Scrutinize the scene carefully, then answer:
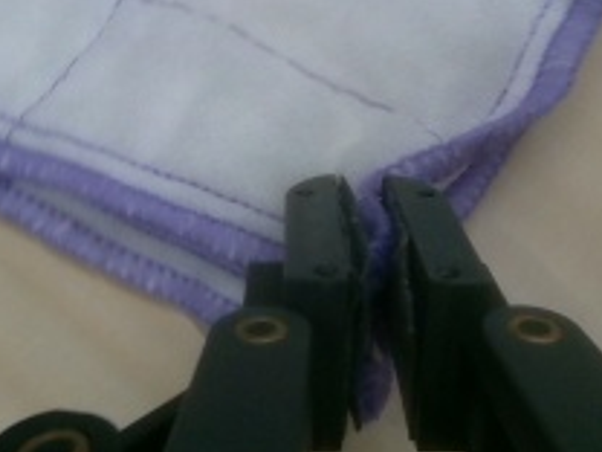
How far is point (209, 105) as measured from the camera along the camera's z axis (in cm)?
14.8

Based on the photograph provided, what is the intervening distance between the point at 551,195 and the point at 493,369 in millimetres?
83

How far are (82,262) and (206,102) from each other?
0.153 feet

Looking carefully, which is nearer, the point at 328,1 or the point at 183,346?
the point at 183,346

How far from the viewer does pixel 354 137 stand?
0.13m

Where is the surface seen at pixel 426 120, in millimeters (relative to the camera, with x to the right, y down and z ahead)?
(28, -23, 137)

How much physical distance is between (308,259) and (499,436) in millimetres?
29

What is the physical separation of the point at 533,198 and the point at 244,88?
7.1cm

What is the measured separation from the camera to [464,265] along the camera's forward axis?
2.99 inches

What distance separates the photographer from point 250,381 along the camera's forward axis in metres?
0.06

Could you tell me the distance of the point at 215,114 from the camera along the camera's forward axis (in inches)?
5.71

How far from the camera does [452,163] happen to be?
12.6cm

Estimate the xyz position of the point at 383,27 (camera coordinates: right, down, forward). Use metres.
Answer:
(0.021, -0.051, 0.157)

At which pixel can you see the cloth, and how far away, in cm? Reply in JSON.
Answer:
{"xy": [163, 13], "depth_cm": 16.3}

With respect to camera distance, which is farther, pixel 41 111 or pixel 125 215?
pixel 41 111

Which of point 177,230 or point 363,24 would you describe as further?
point 363,24

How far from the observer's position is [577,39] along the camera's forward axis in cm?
14.7

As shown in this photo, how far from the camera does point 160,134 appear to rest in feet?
0.47
